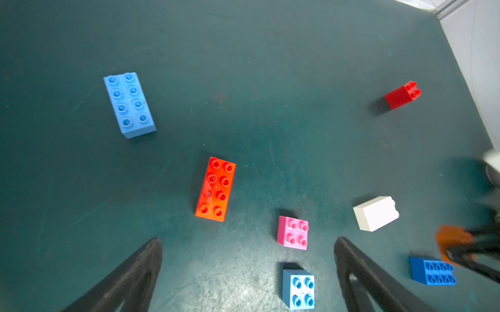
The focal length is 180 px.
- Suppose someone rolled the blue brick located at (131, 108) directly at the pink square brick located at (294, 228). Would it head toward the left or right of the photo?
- Right.
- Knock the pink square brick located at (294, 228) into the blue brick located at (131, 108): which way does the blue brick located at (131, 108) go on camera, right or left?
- Left.
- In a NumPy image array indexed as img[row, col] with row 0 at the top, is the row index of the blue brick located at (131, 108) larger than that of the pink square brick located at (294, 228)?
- No.
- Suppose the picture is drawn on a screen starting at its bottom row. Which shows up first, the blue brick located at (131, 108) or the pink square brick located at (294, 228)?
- The pink square brick.
